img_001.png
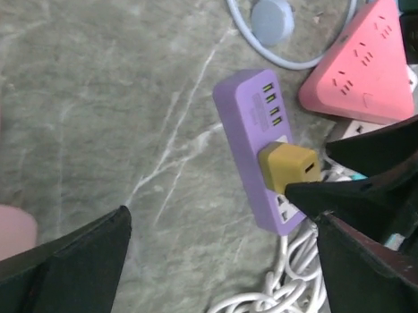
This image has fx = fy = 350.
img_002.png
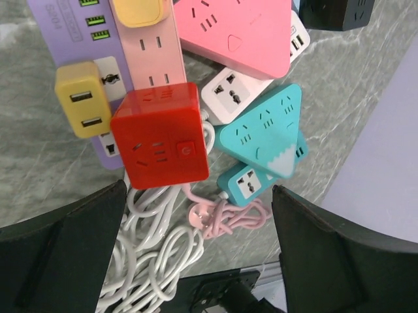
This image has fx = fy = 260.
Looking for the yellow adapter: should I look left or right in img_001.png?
Right.

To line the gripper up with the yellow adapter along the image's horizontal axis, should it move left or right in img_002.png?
Left.

